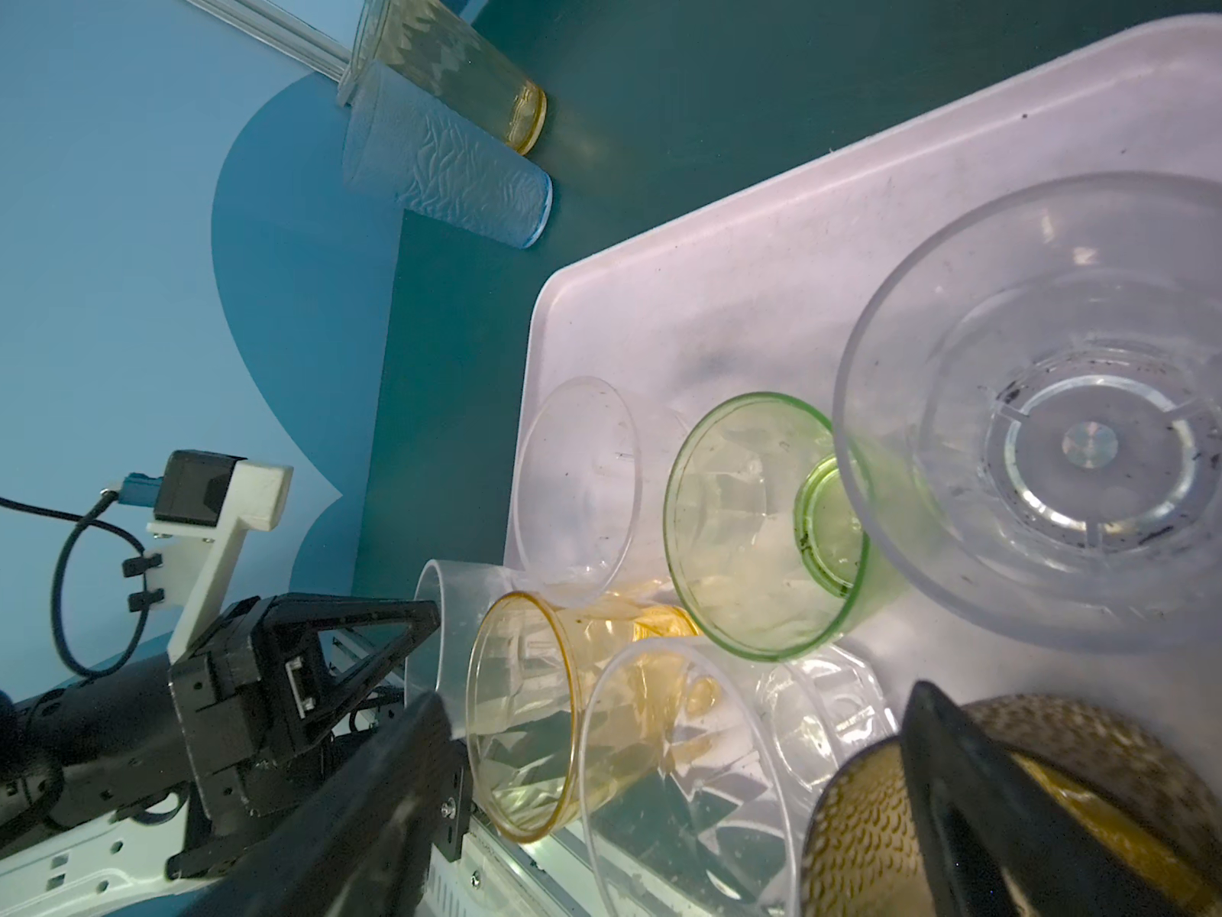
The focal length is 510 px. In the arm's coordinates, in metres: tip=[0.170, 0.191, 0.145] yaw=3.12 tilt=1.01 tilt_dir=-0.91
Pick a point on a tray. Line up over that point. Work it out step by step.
Tray: pixel (713, 310)
Going straight down, the gripper lands at: (922, 636)
Error right in the picture: about -0.089 m
Error up in the picture: about 0.151 m
Picture right, in the arm's axes = (cos(yaw), sin(yaw)) = (cos(3.12), sin(3.12)) = (-1.000, 0.022)
Picture up, in the arm's axes = (-sin(yaw), cos(yaw)) = (-0.022, -1.000)
Move = error right * picture right + error up * picture up = -0.089 * (-1.000, 0.022) + 0.151 * (-0.022, -1.000) = (0.086, -0.153) m
Target = tip + move = (0.170, 0.191) + (0.086, -0.153) = (0.256, 0.038) m
Length of the move = sqrt(0.086^2 + (-0.153)^2) = 0.176 m
Lined up before moving (within 0.02 m)? 0.176 >= 0.02, so no
